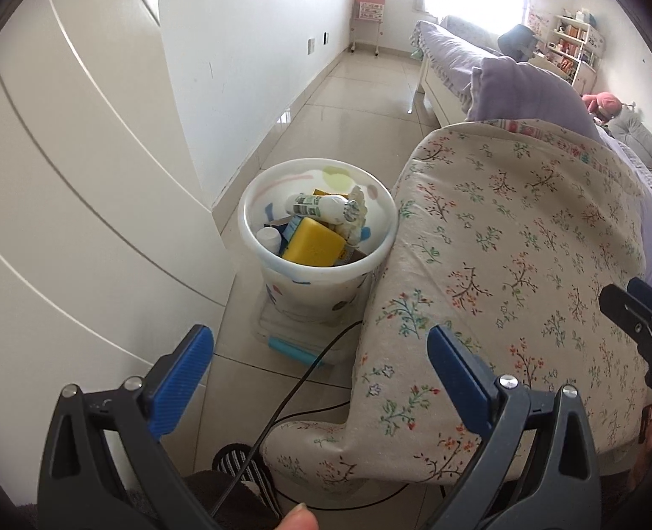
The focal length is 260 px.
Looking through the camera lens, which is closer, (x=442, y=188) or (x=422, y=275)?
(x=422, y=275)

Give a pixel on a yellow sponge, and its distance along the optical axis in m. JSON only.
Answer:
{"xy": [313, 243], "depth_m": 0.307}

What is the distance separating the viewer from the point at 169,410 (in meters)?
0.063

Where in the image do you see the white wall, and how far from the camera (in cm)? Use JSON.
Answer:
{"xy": [246, 73], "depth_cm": 54.2}

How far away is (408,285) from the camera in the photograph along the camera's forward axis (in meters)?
0.229

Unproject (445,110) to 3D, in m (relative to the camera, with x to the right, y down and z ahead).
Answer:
(0.539, -0.680, 0.923)

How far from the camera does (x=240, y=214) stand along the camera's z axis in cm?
27.9

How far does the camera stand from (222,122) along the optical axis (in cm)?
52.8

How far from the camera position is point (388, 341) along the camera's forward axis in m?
0.201

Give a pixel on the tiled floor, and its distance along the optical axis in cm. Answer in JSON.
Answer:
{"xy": [352, 103], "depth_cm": 118.2}

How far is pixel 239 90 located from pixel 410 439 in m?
0.764

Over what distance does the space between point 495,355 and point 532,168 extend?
30.0cm

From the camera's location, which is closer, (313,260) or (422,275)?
(422,275)

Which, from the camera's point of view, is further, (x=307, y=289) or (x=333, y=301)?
(x=333, y=301)

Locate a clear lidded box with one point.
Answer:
[296,336]

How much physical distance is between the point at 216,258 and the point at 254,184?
0.215 m

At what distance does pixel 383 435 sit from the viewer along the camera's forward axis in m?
0.160

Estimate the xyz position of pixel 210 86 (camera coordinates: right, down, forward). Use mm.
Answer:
(-249, -384, 426)

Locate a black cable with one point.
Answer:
[289, 395]

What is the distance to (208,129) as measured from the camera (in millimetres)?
484

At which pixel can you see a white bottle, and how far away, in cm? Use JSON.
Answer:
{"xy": [320, 207], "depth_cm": 31.8}

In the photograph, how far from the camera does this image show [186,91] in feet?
1.182

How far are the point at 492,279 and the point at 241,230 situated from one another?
0.906ft
